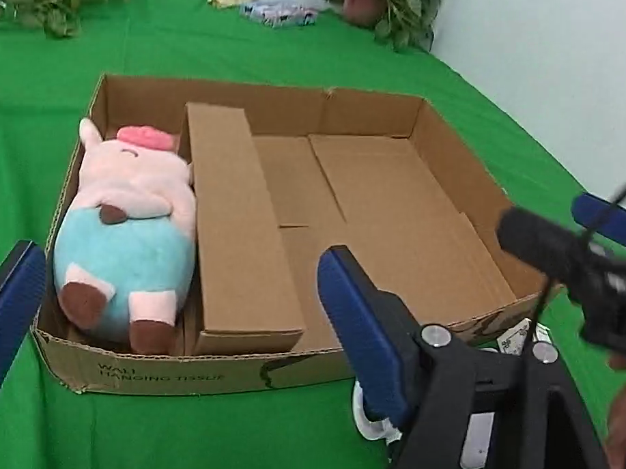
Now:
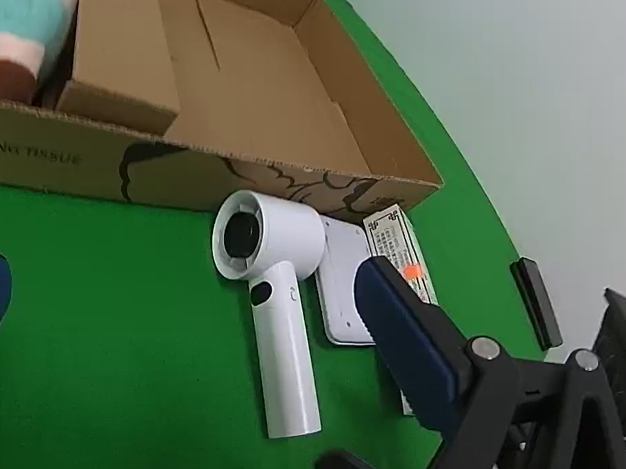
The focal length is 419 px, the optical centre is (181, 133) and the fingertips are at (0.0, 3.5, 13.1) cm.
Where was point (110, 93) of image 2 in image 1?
[240, 332]
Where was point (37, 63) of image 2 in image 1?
[172, 309]
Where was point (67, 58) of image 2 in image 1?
[197, 285]
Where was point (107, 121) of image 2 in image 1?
[241, 353]
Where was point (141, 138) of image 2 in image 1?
[274, 358]
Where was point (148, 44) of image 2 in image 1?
[267, 264]
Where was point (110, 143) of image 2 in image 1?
[248, 364]
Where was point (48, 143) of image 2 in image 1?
[194, 372]
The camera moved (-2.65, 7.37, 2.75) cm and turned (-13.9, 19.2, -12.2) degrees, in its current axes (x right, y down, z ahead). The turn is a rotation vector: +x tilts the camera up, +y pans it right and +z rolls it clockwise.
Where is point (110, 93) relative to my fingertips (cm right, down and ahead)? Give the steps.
Same point in image 1: (240, 332)
Lens distortion: too large to triangulate
Depth: about 20.4 cm
Right of the camera = (x - centre x) * depth / focal length = (110 - 181) * 20.4 / 419 = -3.5 cm
Down from the camera = (y - centre y) * depth / focal length = (93 - 133) * 20.4 / 419 = -1.9 cm
Offset = (right, down, depth) - fingertips = (-3.5, -1.9, 20.4) - (0.0, 3.5, 13.1) = (-3.5, -5.4, 7.3) cm
Between the fingers? no
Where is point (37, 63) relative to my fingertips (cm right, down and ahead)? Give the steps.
Same point in image 1: (172, 309)
Lens distortion: too large to triangulate
Depth: about 20.7 cm
Right of the camera: about -7.5 cm
Down from the camera: about -3.6 cm
Offset = (right, down, depth) - fingertips = (-7.5, -3.6, 20.7) - (0.0, 3.5, 13.1) = (-7.5, -7.1, 7.6) cm
Between the fingers? no
